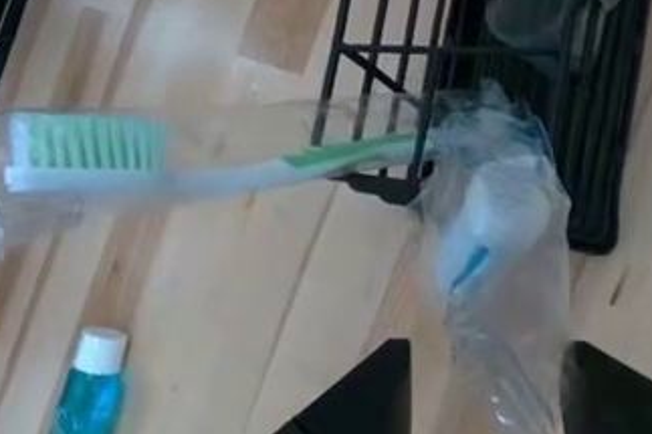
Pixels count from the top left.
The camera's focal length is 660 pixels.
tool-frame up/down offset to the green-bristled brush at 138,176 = 24 mm up.
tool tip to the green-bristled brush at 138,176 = 79 mm.
